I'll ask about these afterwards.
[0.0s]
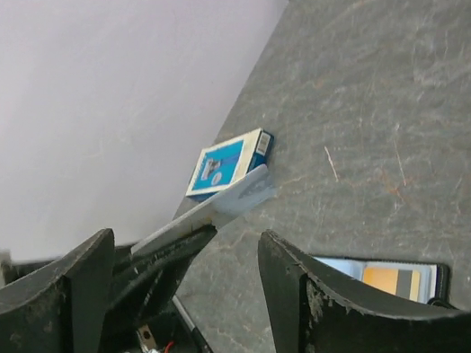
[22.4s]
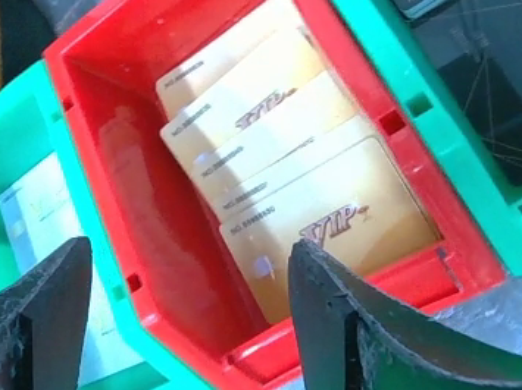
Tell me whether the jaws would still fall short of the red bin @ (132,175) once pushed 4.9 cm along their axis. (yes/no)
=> yes
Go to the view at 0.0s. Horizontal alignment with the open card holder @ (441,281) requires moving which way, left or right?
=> right
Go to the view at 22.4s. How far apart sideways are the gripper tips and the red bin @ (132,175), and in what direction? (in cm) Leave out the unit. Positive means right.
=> -2.5
